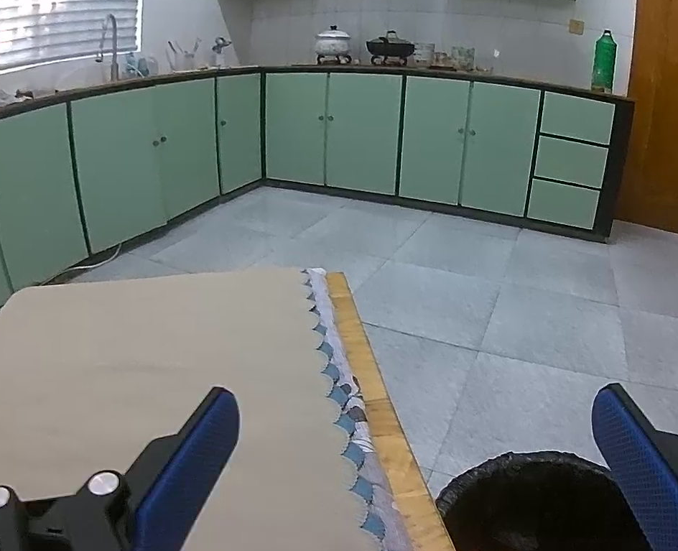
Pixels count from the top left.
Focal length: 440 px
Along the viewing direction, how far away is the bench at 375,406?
41.7 cm.
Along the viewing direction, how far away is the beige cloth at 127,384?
41.8 cm.
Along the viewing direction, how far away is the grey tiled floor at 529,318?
139.6 cm.
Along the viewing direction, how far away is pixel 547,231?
207.5 cm.
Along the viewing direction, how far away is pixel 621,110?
163.9 cm.
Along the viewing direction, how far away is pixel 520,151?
197.2 cm.
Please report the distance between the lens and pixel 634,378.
Depth: 106.3 cm.
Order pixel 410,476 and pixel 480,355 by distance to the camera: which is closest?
The closer one is pixel 410,476.
